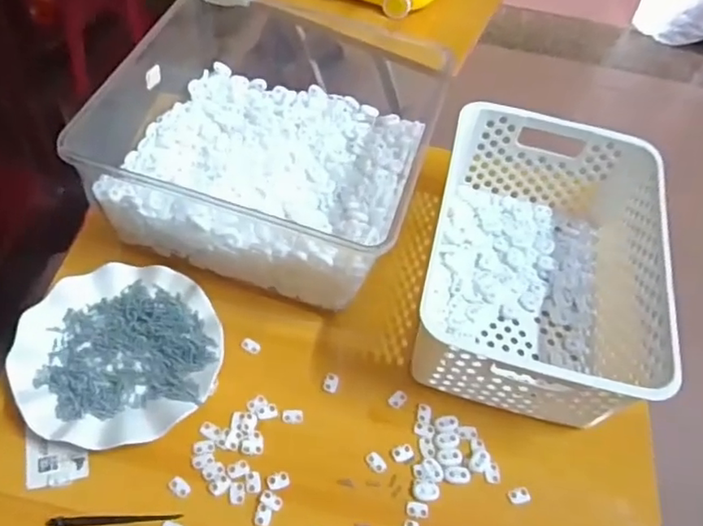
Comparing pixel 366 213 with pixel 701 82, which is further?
pixel 701 82

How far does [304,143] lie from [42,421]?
1.293 feet

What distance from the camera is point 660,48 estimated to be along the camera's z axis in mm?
1946

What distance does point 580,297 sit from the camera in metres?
0.65

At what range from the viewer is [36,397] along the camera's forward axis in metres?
0.49

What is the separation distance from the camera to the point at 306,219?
59.8cm

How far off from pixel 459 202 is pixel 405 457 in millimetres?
303

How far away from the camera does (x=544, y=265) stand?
0.67m

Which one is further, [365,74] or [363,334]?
[365,74]

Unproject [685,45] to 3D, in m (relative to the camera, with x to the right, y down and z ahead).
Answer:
(0.962, -0.625, 1.884)

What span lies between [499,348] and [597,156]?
0.24m

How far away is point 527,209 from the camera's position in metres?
0.72

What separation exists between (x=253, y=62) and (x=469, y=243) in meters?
0.64

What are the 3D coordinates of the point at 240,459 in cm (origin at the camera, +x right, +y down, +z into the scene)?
(-9.6, 16.9, 50.3)

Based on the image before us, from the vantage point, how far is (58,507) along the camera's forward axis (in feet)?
1.50

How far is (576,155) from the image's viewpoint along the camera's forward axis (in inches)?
26.72

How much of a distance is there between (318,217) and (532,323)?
24.4 cm

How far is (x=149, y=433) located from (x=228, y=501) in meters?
0.09

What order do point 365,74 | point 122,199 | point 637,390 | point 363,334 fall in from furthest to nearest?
point 365,74
point 363,334
point 122,199
point 637,390

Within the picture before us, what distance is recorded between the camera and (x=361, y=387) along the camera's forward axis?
56.3 centimetres

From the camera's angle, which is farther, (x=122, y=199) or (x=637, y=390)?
(x=122, y=199)

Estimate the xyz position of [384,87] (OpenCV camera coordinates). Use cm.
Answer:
(7.0, -39.4, 140.3)

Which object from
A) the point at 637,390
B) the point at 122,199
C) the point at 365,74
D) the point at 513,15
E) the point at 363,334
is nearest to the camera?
the point at 637,390
